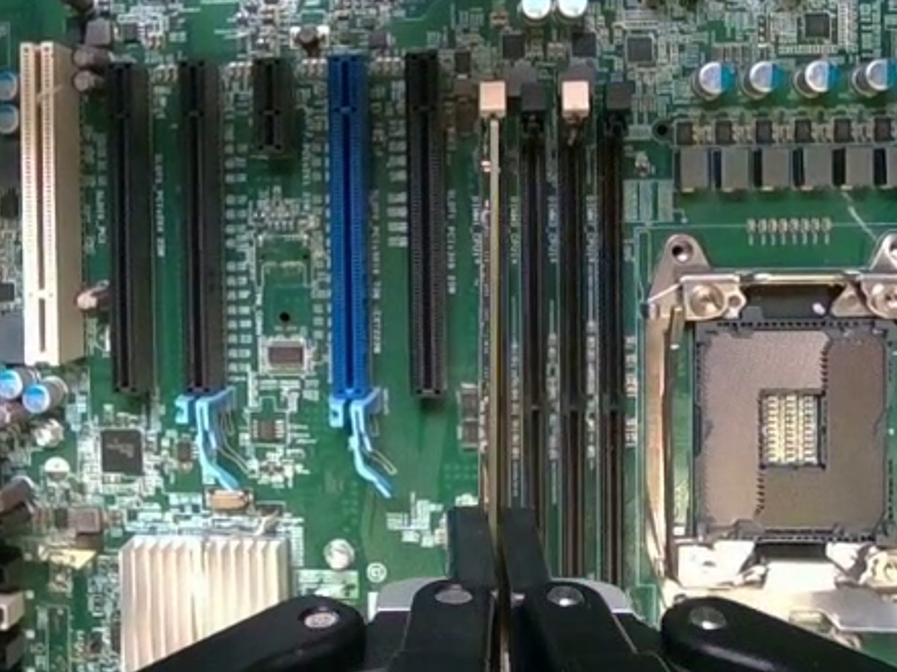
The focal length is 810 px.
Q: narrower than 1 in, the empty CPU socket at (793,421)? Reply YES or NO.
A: NO.
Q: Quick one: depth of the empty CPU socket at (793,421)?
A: 21.1 cm from the camera.
